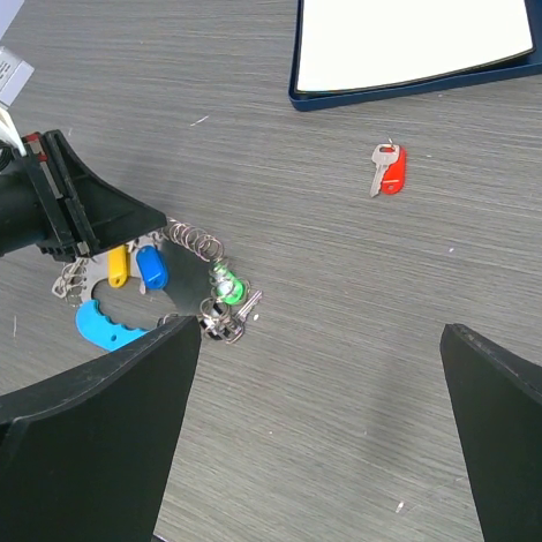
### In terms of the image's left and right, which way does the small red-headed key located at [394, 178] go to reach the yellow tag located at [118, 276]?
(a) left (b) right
a

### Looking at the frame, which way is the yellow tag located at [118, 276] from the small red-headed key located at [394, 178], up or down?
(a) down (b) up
a

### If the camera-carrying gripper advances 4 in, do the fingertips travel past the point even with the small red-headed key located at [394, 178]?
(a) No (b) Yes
a

